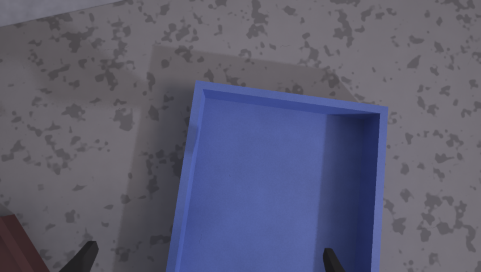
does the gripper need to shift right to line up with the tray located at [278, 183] yes
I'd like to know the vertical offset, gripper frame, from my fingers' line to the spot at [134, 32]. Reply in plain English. 67 mm up.
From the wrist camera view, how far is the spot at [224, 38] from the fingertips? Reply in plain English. Something like 133 mm.
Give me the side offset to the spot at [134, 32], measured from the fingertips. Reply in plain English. My estimate is 59 mm left.
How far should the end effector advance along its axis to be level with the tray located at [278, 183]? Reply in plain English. 59 mm from the fingertips.
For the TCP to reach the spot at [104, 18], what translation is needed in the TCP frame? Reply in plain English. 80 mm left, 75 mm up and 121 mm forward to reach the spot at [104, 18].
